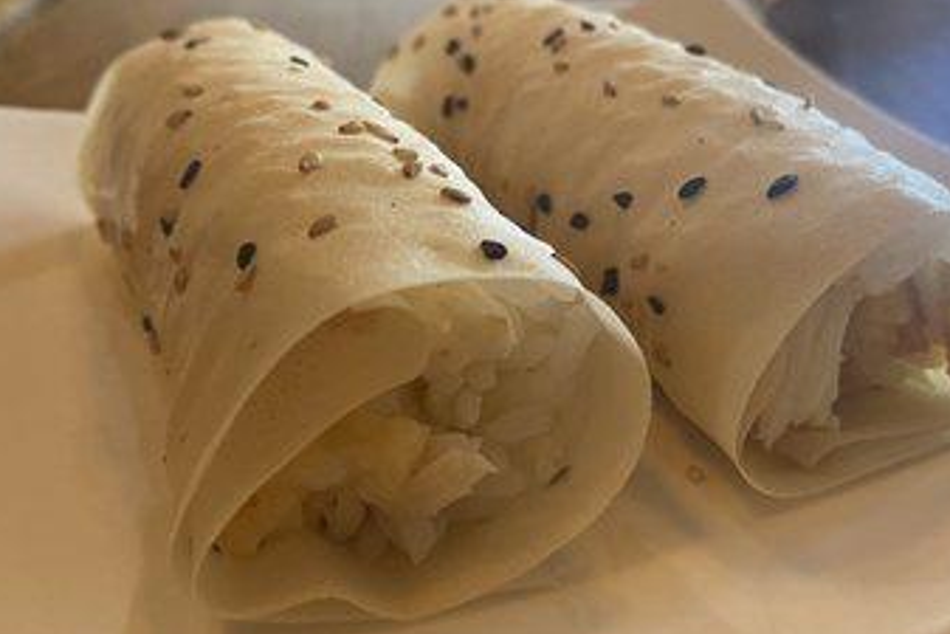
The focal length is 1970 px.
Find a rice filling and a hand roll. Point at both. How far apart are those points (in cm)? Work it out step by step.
Rice filling: pixel (438, 432), depth ~ 19.1 cm
Hand roll: pixel (731, 235), depth ~ 20.8 cm
Gap across the image ~ 3.6 cm
Depth gap = 20.8 - 19.1 = 1.7 cm
Total distance = sqrt(gap across the image**2 + depth gap**2) = sqrt(3.6**2 + 1.7**2) = 4.0 cm
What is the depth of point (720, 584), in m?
0.187
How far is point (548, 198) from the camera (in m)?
0.235
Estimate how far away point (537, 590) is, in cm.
18.7
